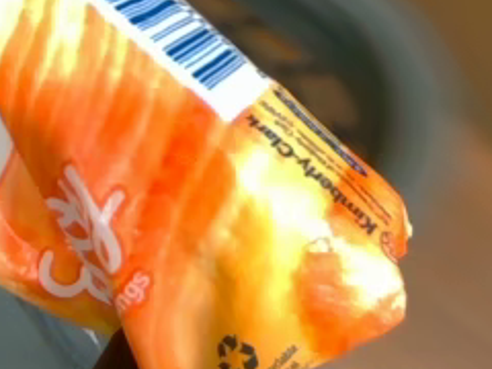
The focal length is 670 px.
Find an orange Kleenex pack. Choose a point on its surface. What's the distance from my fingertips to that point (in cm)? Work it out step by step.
Where the fingertips would meet: at (166, 366), depth ≈ 9.5 cm
Orange Kleenex pack: at (54, 130), depth ≈ 7.6 cm
Forward = object depth − fingertip depth = 7.6 − 9.5 = -1.9 cm
Right of the fingertips ≈ -1.3 cm
Down from the fingertips ≈ -3.4 cm
Straight-line distance = √(forward² + right² + down²) = √((-1.9)² + (-1.3)² + (-3.4)²) = 4.1 cm
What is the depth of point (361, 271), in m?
0.070
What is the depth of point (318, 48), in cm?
28.0
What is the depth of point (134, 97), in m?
0.074
